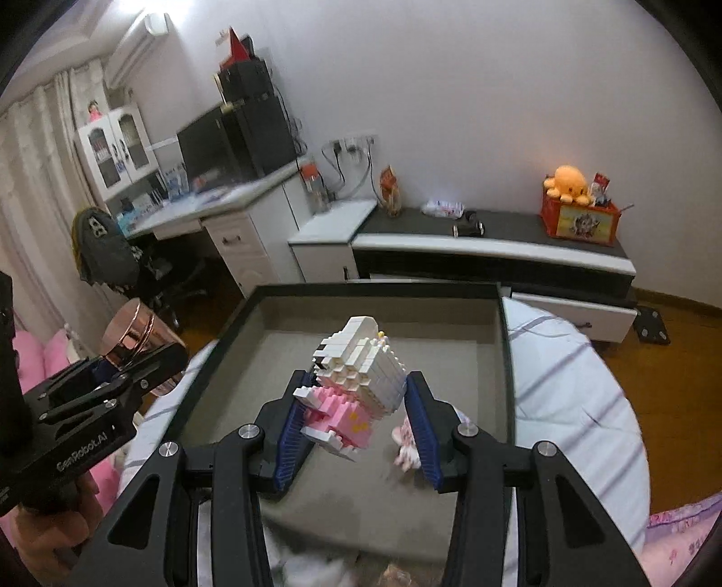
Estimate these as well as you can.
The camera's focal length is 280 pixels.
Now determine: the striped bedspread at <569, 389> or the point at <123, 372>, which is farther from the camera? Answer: The striped bedspread at <569, 389>.
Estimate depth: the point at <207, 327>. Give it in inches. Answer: 63.4 inches.
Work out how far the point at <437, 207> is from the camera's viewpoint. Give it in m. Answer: 1.165 meters.
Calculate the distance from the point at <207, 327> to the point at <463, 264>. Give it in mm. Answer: 1519 millimeters.
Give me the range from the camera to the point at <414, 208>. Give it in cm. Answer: 124.2 centimeters.
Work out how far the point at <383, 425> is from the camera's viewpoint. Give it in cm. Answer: 22.4 centimeters.
